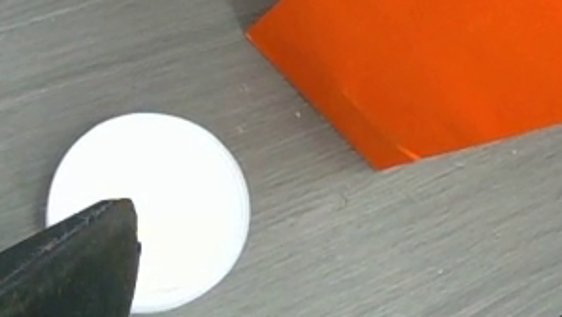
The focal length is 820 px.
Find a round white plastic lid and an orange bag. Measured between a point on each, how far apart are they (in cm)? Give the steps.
Round white plastic lid: at (151, 159), depth ≈ 38.3 cm
Orange bag: at (468, 31), depth ≈ 31.8 cm
Offset across the image ≈ 15.2 cm
Depth offset = 38.3 − 31.8 = 6.5 cm
Distance = √(offset across the image² + depth offset²) = √(15.2² + 6.5²) = 16.5 cm
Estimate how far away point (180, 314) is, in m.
0.42
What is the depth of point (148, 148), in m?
0.38
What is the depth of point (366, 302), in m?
0.46
